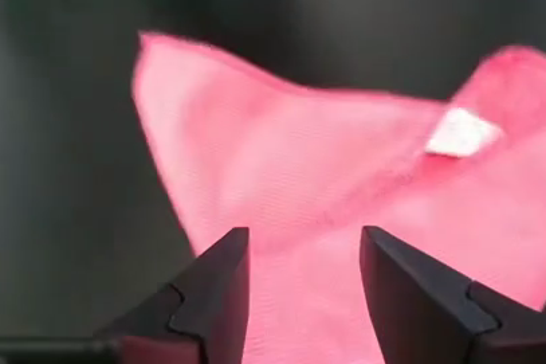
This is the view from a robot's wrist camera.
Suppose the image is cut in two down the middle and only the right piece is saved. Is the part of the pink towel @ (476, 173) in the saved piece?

Yes.

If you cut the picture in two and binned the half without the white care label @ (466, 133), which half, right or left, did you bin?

Left.

